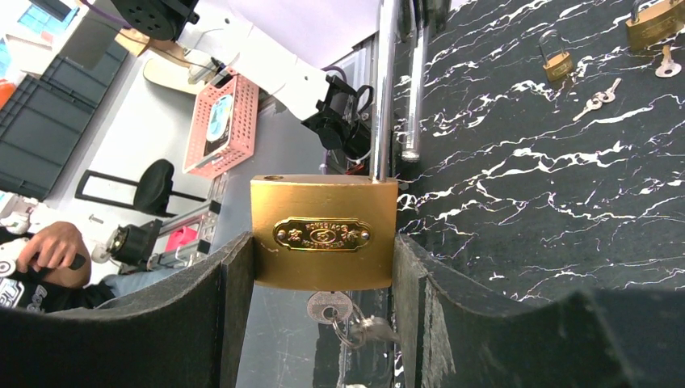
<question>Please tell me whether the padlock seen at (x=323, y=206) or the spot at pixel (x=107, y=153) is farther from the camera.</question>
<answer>The spot at pixel (x=107, y=153)</answer>
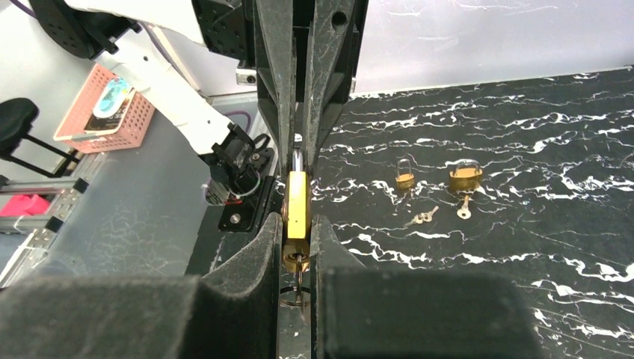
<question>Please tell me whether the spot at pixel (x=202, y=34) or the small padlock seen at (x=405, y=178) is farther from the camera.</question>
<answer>The small padlock seen at (x=405, y=178)</answer>
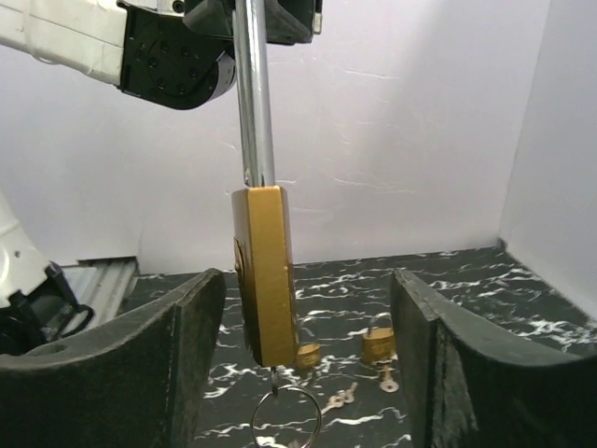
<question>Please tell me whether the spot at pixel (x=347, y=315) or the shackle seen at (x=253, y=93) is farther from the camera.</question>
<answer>The spot at pixel (x=347, y=315)</answer>
